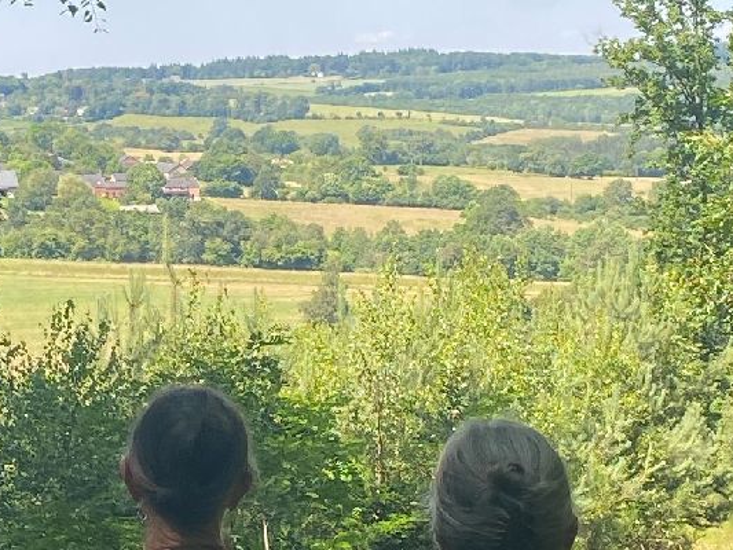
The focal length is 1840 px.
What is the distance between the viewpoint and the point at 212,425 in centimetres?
291

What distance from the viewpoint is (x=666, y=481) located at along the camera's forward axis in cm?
3529

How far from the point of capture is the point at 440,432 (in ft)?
115

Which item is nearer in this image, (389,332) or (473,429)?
(473,429)

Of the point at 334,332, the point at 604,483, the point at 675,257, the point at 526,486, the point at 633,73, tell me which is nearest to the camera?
the point at 526,486

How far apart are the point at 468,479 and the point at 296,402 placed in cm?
2765

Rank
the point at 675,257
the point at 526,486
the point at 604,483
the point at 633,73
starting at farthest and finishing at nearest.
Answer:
1. the point at 604,483
2. the point at 633,73
3. the point at 675,257
4. the point at 526,486

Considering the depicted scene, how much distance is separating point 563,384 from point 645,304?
17.8 feet

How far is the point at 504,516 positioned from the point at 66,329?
84.9 feet

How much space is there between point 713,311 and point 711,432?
21194mm

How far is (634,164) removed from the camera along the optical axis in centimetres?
2677

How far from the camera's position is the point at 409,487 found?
34345 millimetres

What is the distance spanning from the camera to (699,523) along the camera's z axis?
3599cm

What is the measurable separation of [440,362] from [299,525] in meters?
7.25

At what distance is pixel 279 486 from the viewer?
90.9 ft

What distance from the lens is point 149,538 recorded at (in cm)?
298

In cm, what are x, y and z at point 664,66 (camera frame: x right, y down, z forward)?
(415, -290, 2568)

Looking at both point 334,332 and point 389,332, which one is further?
point 334,332

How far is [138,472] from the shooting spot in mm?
2921

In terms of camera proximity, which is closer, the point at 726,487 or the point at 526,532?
the point at 526,532

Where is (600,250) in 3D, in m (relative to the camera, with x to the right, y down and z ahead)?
(9.64, -0.99, 76.15)

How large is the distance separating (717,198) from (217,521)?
548 inches

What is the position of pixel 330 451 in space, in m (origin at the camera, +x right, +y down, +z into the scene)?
(-0.59, 2.88, 29.89)
